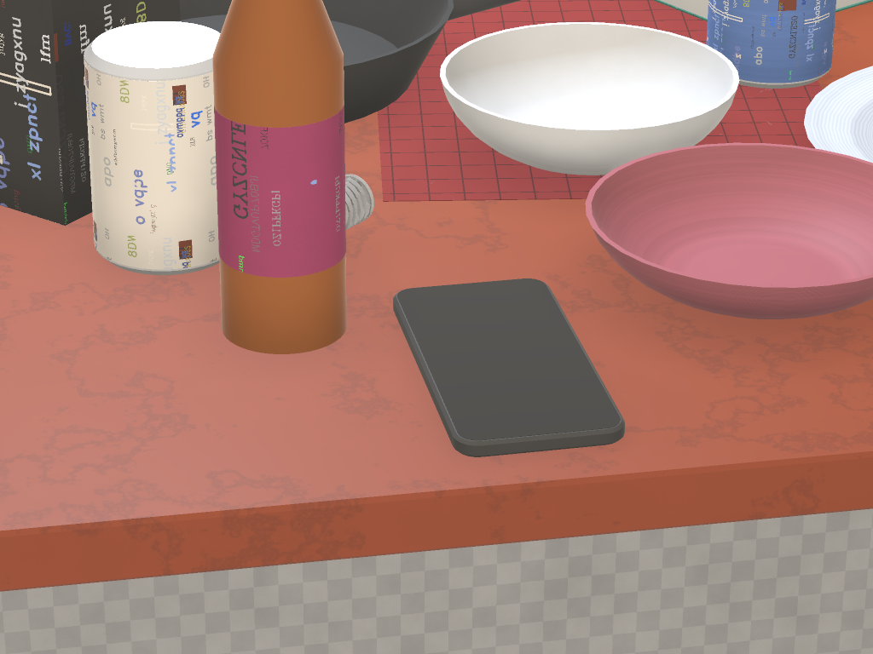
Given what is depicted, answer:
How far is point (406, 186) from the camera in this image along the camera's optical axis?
1481mm

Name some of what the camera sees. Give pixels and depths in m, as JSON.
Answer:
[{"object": "can", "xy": [153, 146], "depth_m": 1.346}]

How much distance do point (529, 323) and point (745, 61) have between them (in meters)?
0.352

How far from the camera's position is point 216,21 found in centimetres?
169.6

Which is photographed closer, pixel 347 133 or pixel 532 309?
pixel 532 309

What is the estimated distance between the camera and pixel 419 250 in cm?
140.9

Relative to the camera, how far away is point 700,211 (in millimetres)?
1423

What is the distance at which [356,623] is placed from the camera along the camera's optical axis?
237.2cm

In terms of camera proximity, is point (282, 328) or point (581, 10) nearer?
point (282, 328)

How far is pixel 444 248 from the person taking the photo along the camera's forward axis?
4.631ft

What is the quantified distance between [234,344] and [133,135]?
0.118 m

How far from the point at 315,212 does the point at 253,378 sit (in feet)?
0.269

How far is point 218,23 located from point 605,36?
0.845ft

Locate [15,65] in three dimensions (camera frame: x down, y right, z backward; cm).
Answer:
(-13.3, -21.4, -141.0)

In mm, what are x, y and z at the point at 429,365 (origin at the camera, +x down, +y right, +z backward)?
(18, -3, -1276)

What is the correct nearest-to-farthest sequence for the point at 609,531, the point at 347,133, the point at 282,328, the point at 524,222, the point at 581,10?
the point at 609,531, the point at 282,328, the point at 524,222, the point at 347,133, the point at 581,10

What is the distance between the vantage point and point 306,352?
1306 millimetres

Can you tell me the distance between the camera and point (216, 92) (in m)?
1.265
